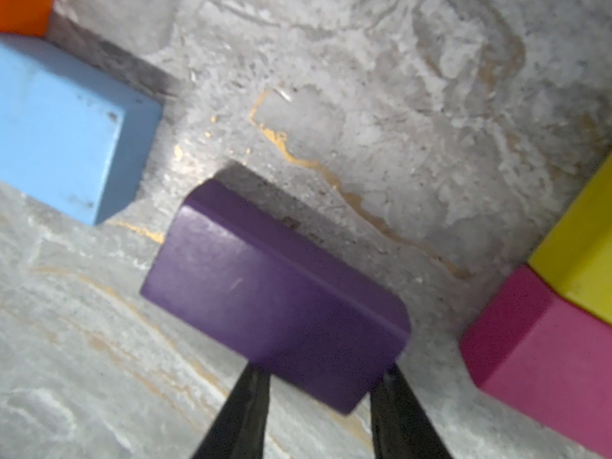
Find the depth of the purple block seen at (240, 277). Report lengths in meters.
0.075 meters
How long is the purple block seen at (240, 277), measured along its longest visible side? Report lengths in meters.
0.060 meters
